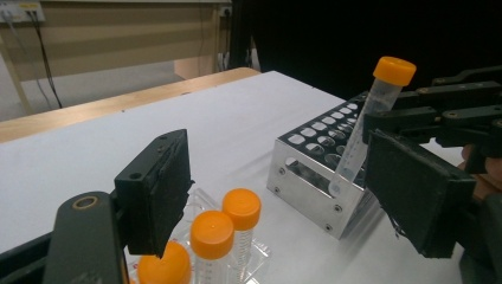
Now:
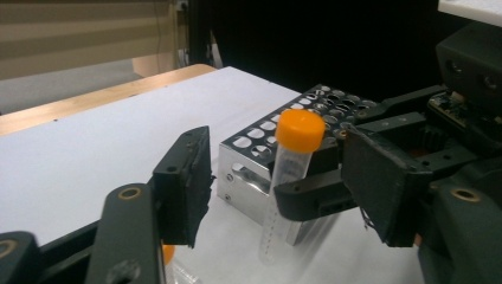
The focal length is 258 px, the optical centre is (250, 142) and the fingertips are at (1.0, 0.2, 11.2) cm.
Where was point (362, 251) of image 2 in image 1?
[406, 251]
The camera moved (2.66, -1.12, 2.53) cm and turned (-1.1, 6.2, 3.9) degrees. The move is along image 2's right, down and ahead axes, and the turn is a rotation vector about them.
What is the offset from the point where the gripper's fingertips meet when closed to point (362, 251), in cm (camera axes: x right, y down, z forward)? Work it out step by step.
In image 1: (406, 251)
Lens distortion: small
With the camera's turn undone = (406, 251) rotated by (1.1, -6.2, -3.9) degrees = (375, 230)
Parallax in y = 230 − 251 = -21 px
Pixels from centre = 230 − 142 = 88 px
Depth = (focal length × move down − pixels from centre × move ahead) / parallax = (258 × (-1.12) − 88 × 2.53) / (-21) = (-288.96 − 222.64) / (-21) = -511.6 / (-21) = 24.4 cm
Right of the camera ≈ 10.7 cm
Down from the camera ≈ 10.5 cm
Offset = (right, down, depth) − fingertips = (10.7, 10.5, 24.4) − (1.0, 0.2, 11.2) = (9.7, 10.3, 13.2) cm
Between the fingers? no
